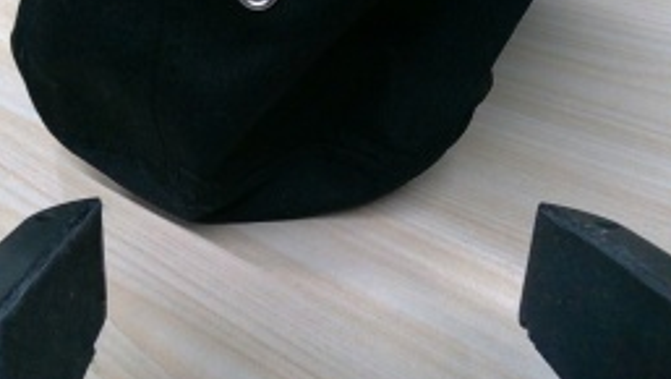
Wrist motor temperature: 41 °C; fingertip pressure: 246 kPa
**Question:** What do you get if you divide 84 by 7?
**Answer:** It's 12

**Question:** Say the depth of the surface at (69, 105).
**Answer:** 0.150 metres

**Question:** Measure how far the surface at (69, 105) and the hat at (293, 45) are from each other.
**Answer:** 0.070 metres

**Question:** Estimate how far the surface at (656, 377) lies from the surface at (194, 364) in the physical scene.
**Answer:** 0.099 metres

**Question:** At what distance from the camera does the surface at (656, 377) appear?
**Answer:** 0.074 metres

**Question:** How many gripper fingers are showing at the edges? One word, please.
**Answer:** Two

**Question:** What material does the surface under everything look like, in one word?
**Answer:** Wood

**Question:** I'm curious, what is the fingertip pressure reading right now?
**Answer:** The fingertip pressure is 246 kPa.

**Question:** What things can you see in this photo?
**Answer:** A black cap and two dark gripper fingers are in view.

